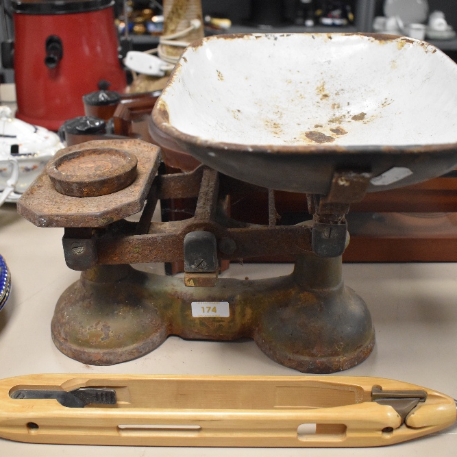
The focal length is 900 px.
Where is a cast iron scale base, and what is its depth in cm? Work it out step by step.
Pixel: (201, 240)
Endpoints: (20, 213), (368, 312)
Size in the image = √((368 - 20)² + (312 - 213)²) = 362 px
Real size ≈ 30.6 cm
Distance = focal length · real size / size in the image = 900 · 30.6 / 362 = 76.1 cm
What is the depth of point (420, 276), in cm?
88.8
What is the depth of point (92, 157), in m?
0.786
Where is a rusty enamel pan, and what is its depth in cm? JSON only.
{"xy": [326, 110], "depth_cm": 83.1}
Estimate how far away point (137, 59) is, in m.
1.143
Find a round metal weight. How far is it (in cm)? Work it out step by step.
Pixel: (92, 171)
Endpoints: (47, 175), (136, 168)
Size in the image = √((136 - 47)² + (175 - 168)²) = 89 px
Real size ≈ 7.4 cm
Distance = focal length · real size / size in the image = 900 · 7.4 / 89 = 74.8 cm
